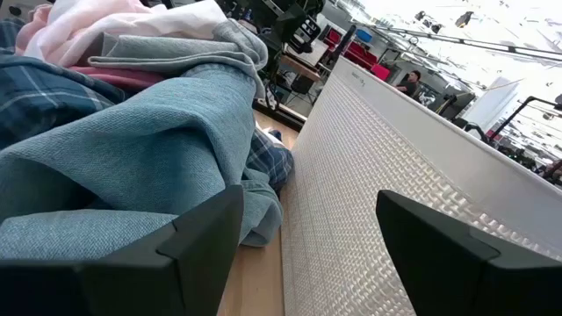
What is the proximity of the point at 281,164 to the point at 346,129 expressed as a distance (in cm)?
10.3

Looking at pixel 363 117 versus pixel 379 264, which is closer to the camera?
pixel 379 264

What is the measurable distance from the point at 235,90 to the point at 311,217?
0.155 metres

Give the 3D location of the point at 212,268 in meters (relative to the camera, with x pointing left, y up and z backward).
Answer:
(0.019, -0.032, -0.082)

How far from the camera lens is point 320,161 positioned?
32.0 centimetres

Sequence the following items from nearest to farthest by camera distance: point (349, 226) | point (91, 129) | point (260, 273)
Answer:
point (91, 129) → point (349, 226) → point (260, 273)

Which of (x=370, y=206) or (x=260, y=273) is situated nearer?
(x=370, y=206)

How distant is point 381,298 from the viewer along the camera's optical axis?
0.160 meters

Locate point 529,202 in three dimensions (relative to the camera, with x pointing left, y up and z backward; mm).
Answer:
(-106, -18, -119)

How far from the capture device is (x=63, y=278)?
3.4 centimetres

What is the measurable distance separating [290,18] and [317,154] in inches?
9.94

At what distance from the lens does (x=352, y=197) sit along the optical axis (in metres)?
0.228

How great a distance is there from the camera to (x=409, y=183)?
0.571ft

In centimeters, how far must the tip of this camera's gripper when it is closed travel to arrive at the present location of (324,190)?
17.5

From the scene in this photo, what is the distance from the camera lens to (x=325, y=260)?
0.229m

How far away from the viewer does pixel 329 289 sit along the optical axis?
20.7 centimetres

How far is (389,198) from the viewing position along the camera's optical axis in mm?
99

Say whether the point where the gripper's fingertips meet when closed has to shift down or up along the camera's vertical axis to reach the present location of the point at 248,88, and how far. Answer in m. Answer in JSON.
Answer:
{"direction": "up", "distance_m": 0.071}

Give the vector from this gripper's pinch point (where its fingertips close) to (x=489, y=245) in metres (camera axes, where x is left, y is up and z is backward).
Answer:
(-0.038, -0.001, 0.044)

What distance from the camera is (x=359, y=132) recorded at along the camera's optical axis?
0.851 feet

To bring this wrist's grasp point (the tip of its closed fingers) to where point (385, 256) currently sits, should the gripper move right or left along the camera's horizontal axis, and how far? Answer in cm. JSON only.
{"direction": "right", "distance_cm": 5.3}

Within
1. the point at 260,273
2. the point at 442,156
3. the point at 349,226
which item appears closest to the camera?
the point at 442,156

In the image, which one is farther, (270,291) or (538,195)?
(270,291)

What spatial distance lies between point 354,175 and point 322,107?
17.3 cm

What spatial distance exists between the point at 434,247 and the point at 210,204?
6.6cm

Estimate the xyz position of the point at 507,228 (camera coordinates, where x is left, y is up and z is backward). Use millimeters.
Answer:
(-99, -30, -122)

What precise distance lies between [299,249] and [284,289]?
4.0 cm
